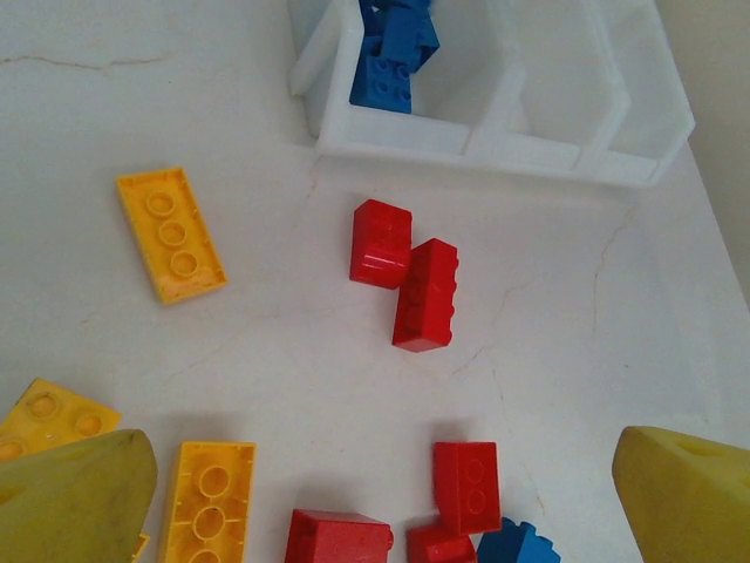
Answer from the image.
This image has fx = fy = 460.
To bring the yellow brick located at x=178, y=251 horizontally closer to the red lego located at x=425, y=296, is moving it rightward in the image the wrong way?
A) no
B) yes
A
Suppose the picture were reflected as in a mirror. Where would the yellow brick located at x=178, y=251 sit relative to the gripper, left or right?
A) right
B) left
A
